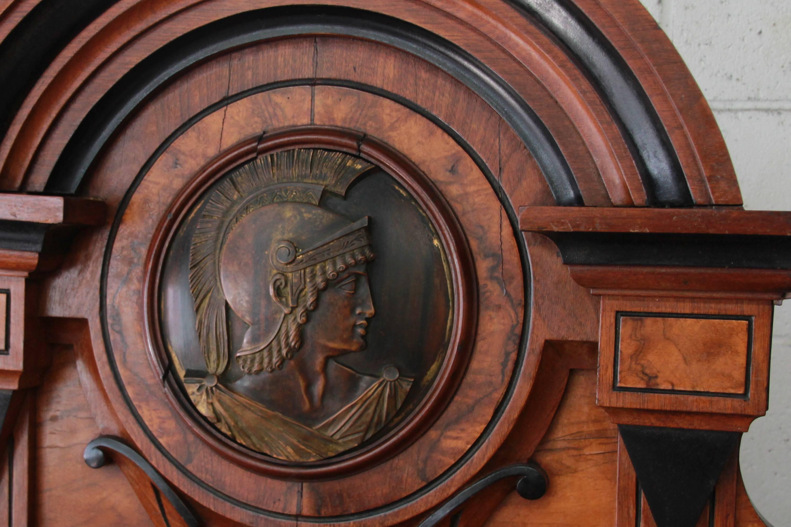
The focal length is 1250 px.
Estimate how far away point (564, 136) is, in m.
1.052
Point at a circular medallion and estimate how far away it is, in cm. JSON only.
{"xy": [312, 302], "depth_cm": 108.1}
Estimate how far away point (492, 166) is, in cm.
108.3
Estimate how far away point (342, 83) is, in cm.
111.1
